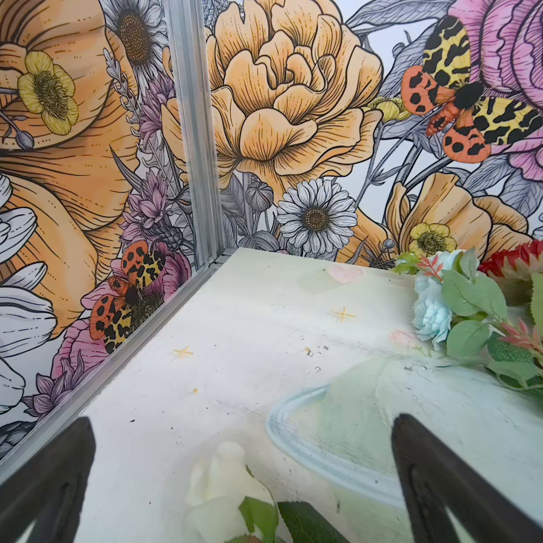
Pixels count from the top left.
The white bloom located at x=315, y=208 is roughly 117mm across.
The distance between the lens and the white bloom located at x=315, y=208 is 466mm.
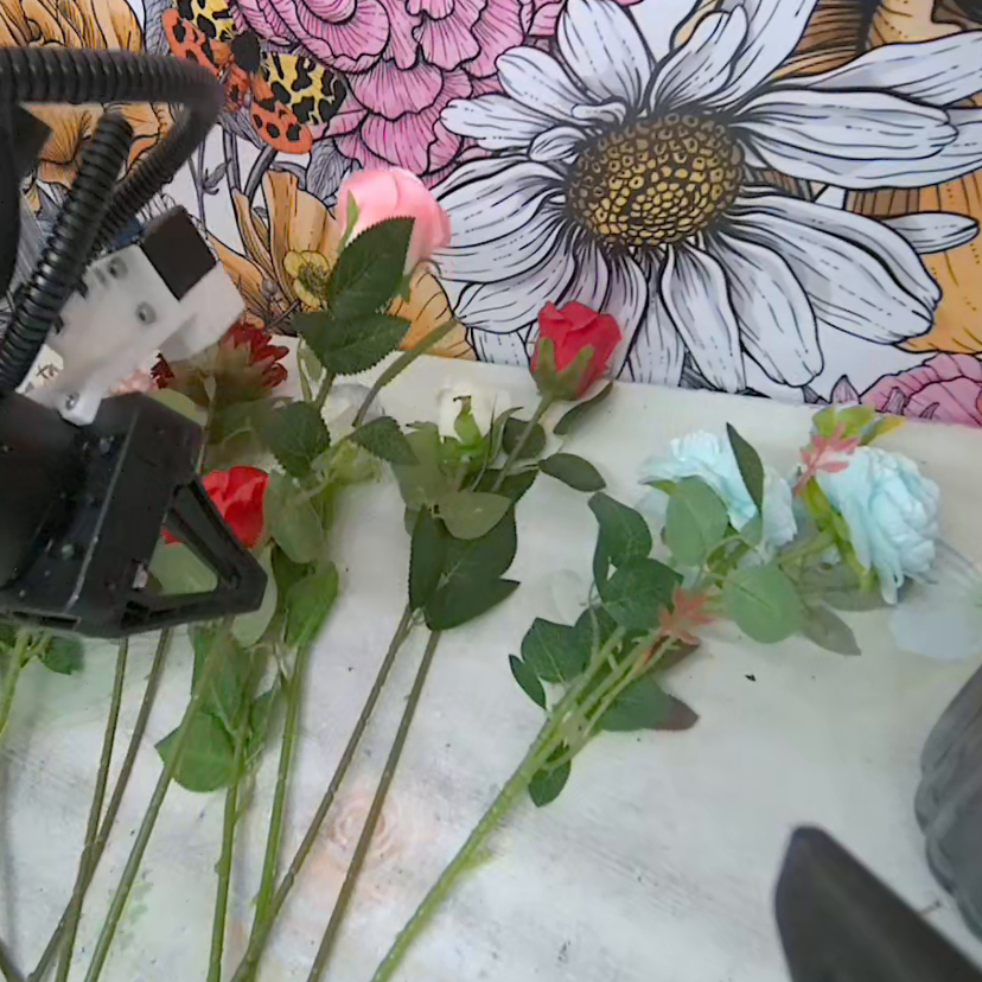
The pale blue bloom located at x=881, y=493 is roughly 45mm across.
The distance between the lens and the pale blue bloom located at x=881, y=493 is 360mm.
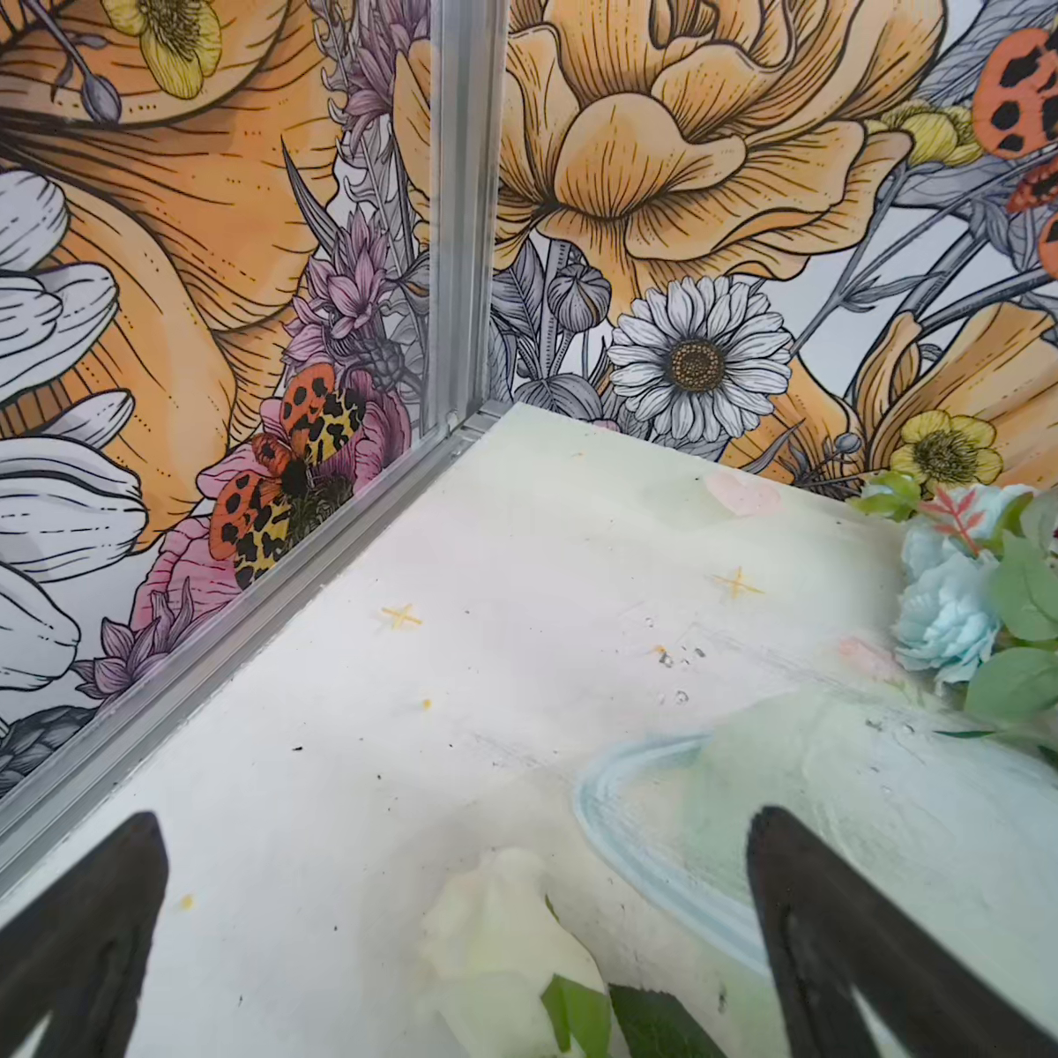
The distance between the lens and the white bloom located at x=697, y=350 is 419mm.
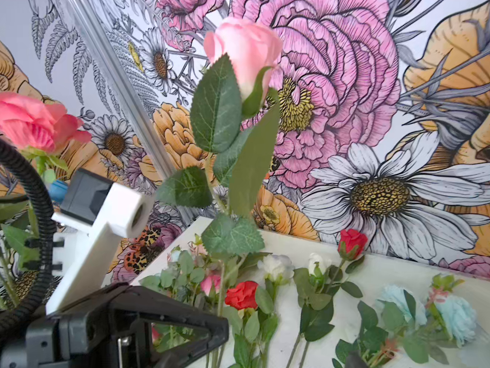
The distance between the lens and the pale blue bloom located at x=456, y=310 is 347mm.
